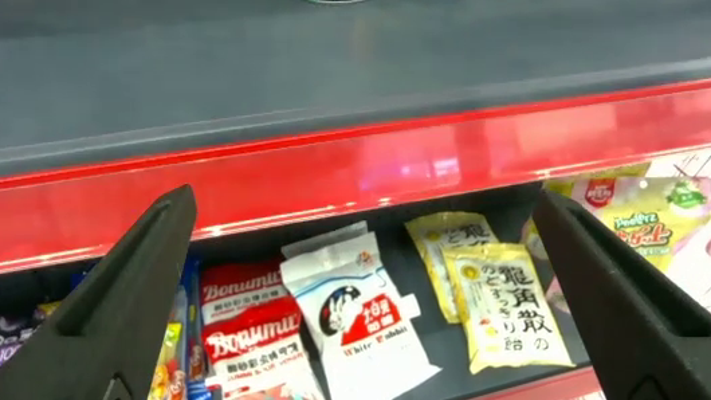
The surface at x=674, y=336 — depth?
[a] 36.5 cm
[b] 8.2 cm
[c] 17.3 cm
b
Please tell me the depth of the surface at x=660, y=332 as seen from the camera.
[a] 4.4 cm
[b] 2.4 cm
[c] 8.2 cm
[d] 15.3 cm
c
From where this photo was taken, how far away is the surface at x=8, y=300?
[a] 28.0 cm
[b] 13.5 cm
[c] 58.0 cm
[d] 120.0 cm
c
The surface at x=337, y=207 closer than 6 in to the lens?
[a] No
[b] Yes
a
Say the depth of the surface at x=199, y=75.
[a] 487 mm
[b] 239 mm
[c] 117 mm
b
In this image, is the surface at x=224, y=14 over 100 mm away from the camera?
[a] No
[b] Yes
b
